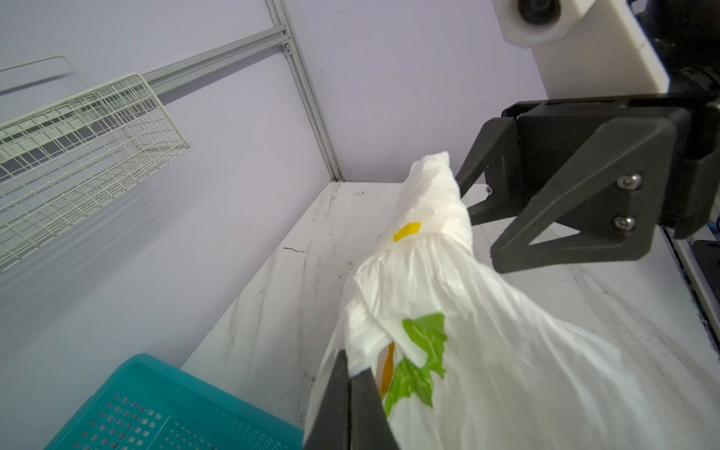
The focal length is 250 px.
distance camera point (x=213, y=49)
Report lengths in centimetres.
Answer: 47.5 centimetres
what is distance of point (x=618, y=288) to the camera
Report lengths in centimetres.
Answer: 35.4 centimetres
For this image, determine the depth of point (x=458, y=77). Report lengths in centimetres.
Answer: 54.2 centimetres
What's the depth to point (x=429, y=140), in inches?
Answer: 25.8 inches
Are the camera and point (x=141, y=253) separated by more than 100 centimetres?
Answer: no
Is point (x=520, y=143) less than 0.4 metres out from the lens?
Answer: yes
